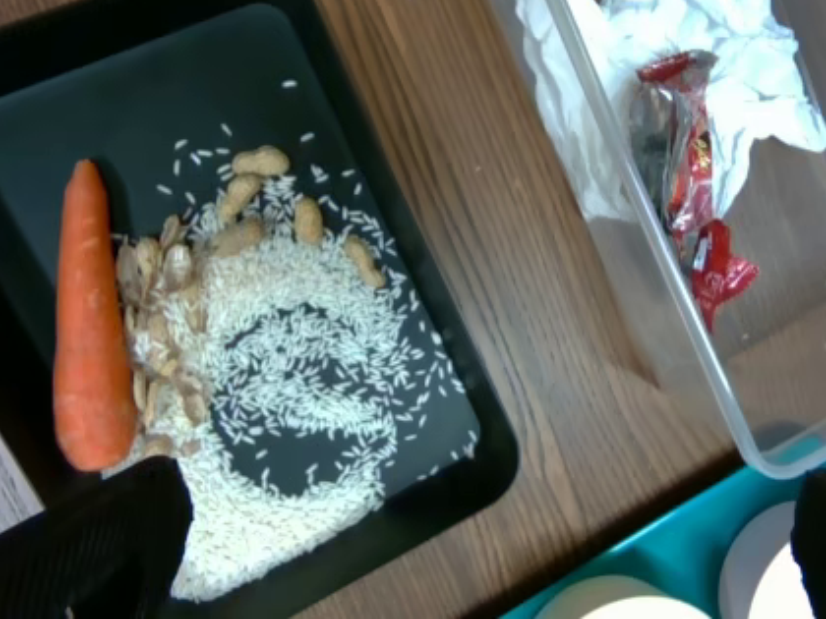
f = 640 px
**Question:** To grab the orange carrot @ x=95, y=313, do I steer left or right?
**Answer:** left

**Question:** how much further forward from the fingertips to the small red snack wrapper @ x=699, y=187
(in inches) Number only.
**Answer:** 8.9

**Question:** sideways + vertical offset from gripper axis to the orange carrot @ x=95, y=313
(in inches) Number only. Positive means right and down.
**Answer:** (-6.7, 2.6)

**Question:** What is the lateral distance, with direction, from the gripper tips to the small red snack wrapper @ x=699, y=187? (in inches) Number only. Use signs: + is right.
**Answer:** 3.9

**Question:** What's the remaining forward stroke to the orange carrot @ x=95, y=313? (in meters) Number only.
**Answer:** 0.165

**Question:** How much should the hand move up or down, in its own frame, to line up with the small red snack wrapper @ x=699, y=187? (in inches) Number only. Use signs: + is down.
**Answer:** 1.2

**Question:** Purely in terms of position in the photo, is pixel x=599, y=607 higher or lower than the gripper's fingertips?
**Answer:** lower

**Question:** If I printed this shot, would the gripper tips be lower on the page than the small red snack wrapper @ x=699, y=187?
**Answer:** yes

